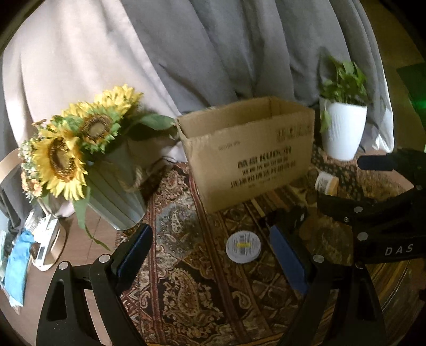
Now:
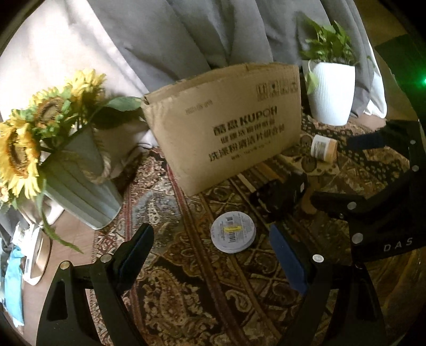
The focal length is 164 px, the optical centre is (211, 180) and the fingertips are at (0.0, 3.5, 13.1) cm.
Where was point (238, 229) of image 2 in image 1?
[248, 245]
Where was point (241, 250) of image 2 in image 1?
[248, 261]
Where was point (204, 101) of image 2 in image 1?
[233, 141]
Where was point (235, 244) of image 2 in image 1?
[244, 256]
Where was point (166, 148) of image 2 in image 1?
[198, 175]
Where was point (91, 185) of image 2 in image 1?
[123, 192]
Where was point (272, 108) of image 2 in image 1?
[287, 148]
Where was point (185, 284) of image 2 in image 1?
[200, 284]
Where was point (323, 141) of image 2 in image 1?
[326, 179]
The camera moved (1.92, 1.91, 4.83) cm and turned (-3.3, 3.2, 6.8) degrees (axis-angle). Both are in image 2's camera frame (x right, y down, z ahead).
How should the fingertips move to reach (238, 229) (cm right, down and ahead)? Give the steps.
Same point in image 1: (248, 245)
Lens distortion: small
With the camera's turn undone = (248, 245) rotated by (3.3, -3.2, -6.8) degrees = (244, 230)
Parallax in x = 244 − 238 = 6 px, too small to triangulate
Depth ≈ 16.8 cm
Right of the camera ≈ 2.9 cm
Down from the camera ≈ 5.2 cm
From the fingertips = (right, down, depth) − fingertips = (2.9, 5.2, 16.8) − (0.0, 3.5, 13.1) = (2.9, 1.7, 3.7) cm
Between the fingers? no
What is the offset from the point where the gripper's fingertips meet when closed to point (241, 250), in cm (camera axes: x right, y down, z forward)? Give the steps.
Same point in image 1: (248, 261)
Lens distortion: too large to triangulate
Depth ≈ 15.5 cm
Right of the camera ≈ 3.1 cm
Down from the camera ≈ 7.1 cm
From the fingertips = (right, down, depth) − fingertips = (3.1, 7.1, 15.5) − (0.0, 3.5, 13.1) = (3.1, 3.6, 2.4) cm
Between the fingers? no
